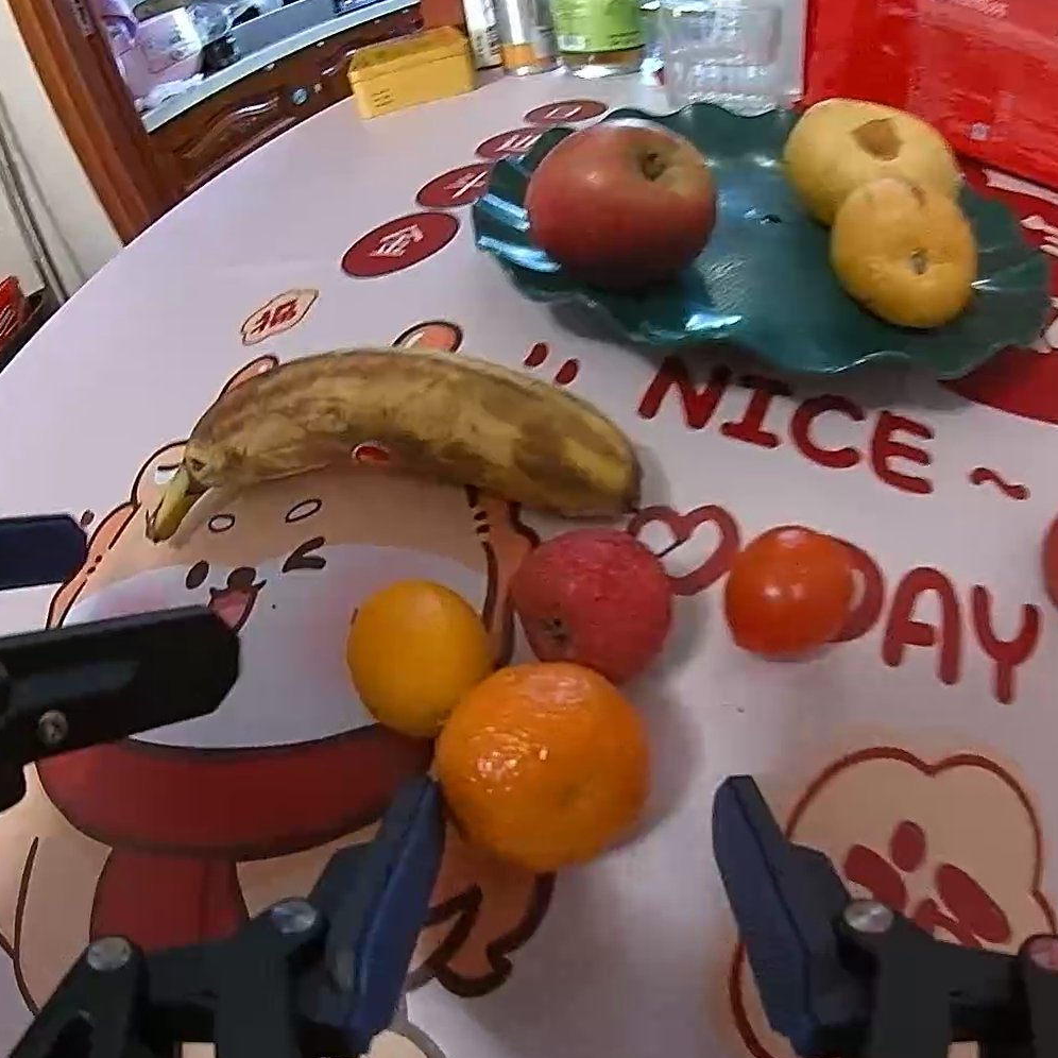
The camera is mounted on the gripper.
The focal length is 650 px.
I'm wondering whether the mandarin is less wide than 2 centimetres. No.
Please report the distance between the lens and the red lychee. A rough figure will do. Tell me briefly. I'd estimate 13 centimetres.
